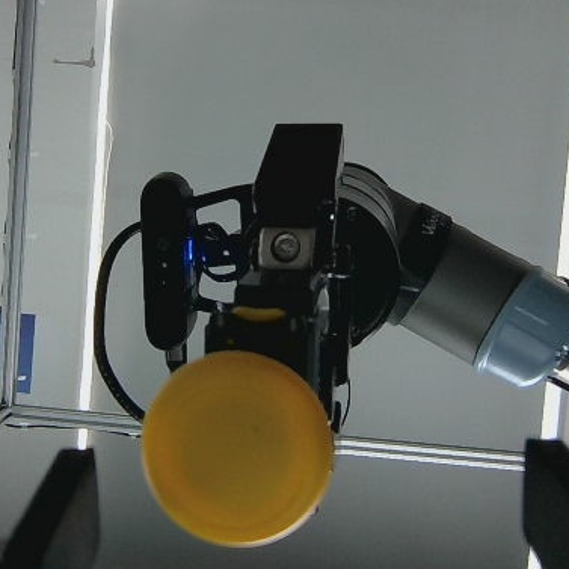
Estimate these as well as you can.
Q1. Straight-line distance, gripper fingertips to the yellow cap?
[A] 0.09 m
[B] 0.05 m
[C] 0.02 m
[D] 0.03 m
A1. [D] 0.03 m

